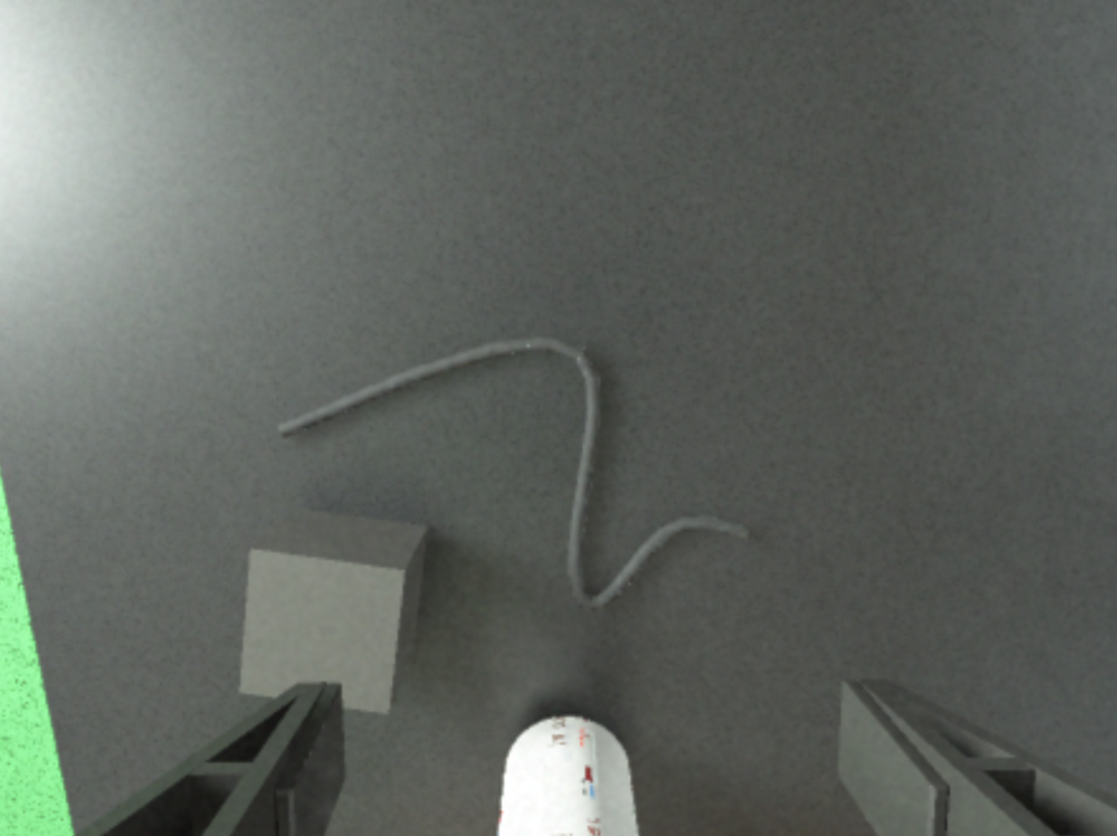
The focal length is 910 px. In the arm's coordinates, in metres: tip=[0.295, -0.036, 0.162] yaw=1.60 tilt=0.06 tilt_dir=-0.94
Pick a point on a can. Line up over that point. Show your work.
Can: at (568, 832)
Spot straight below the gripper: (574, 435)
Offset right in the picture ≈ -0.004 m
Offset up in the picture ≈ -0.122 m
Picture right, in the arm's axes = (cos(yaw), sin(yaw)) = (cos(1.60), sin(1.60)) = (-0.029, 1.000)
Picture up, in the arm's axes = (-sin(yaw), cos(yaw)) = (-1.000, -0.029)
Move = offset right · picture right + offset up · picture up = -0.004 · (-0.029, 1.000) + (-0.122) · (-1.000, -0.029) = (0.122, 0.000) m
Goal = tip + move = (0.295, -0.036) + (0.122, 0.000) = (0.417, -0.036) m
Length of the move = √(0.122² + 0.000²) = 0.122 m
Lined up before the move (within 0.02 m)? 0.122 ≥ 0.02, so no
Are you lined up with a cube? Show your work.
Cube: at (333, 606)
Spot straight below the gripper: (574, 435)
Offset right in the picture ≈ -0.089 m
Offset up in the picture ≈ -0.052 m
Picture right, in the arm's axes = (cos(yaw), sin(yaw)) = (cos(1.60), sin(1.60)) = (-0.029, 1.000)
Picture up, in the arm's axes = (-sin(yaw), cos(yaw)) = (-1.000, -0.029)
Move = offset right · picture right + offset up · picture up = -0.089 · (-0.029, 1.000) + (-0.052) · (-1.000, -0.029) = (0.055, -0.087) m
Goal = tip + move = (0.295, -0.036) + (0.055, -0.087) = (0.350, -0.123) m
Length of the move = √(0.055² + (-0.087)²) = 0.103 m
Lined up (within 0.02 m)? 0.103 ≥ 0.02, so no
